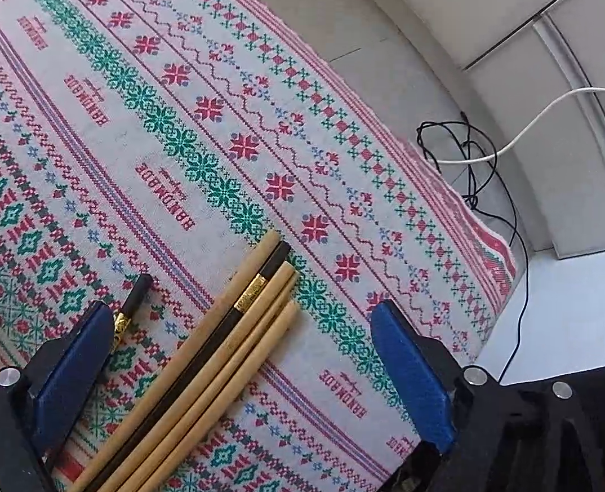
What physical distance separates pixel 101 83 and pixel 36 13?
0.277 ft

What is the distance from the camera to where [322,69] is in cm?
20.1

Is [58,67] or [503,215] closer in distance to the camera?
[58,67]

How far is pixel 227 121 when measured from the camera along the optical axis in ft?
0.57

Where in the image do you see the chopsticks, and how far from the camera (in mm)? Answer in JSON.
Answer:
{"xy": [192, 388], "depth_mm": 148}

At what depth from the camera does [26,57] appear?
5.17 inches

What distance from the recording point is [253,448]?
157 millimetres

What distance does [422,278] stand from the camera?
0.681 feet

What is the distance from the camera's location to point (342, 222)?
0.19 m

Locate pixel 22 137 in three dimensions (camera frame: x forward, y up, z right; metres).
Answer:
(0.130, 0.054, -0.144)

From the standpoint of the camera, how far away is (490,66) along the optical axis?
485mm

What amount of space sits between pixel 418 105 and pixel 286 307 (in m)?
0.56

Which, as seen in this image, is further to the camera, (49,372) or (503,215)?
(503,215)

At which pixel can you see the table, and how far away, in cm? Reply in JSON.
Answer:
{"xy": [110, 31], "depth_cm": 15.3}

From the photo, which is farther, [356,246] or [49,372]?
[356,246]

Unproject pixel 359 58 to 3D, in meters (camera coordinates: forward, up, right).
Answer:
(0.556, 0.331, 0.113)

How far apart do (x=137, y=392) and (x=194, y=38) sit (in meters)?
0.20

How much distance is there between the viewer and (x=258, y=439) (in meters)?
0.16

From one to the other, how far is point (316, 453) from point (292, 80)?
21.6cm
